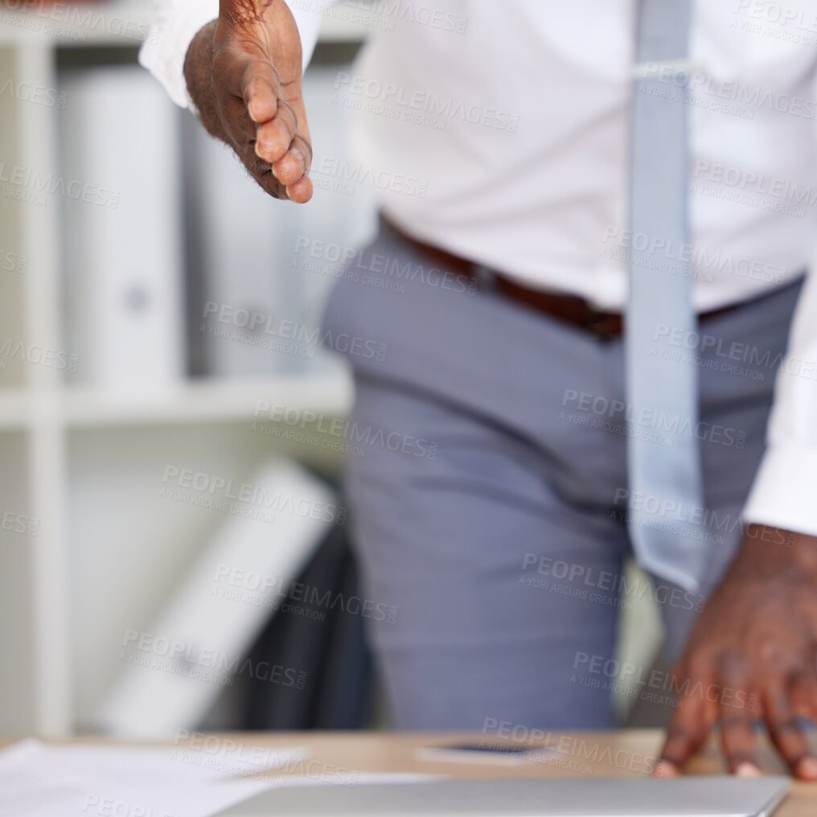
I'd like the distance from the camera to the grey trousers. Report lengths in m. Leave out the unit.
1.52
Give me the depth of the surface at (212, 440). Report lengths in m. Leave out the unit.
2.54
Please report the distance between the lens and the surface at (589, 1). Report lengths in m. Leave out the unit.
1.49
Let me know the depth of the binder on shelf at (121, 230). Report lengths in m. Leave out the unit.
2.27
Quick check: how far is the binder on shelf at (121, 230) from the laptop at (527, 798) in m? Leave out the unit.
1.26
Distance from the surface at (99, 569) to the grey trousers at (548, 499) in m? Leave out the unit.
1.18
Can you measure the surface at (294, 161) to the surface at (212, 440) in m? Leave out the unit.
1.46
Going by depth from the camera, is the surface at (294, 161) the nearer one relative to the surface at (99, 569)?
yes
